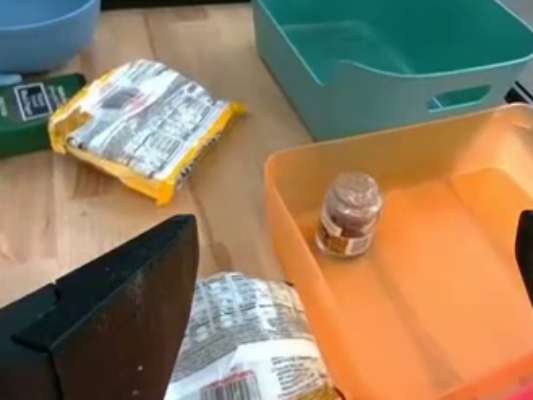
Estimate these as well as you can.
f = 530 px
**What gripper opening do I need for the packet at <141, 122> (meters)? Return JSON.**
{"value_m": 0.106}

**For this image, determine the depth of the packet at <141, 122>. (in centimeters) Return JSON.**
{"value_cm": 40.8}

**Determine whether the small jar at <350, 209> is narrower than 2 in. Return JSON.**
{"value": true}

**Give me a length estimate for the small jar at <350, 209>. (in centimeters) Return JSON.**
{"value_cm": 6.4}

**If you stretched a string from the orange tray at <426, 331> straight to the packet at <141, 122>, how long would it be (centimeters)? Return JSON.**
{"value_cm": 26.0}

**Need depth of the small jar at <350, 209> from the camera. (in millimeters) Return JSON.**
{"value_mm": 354}

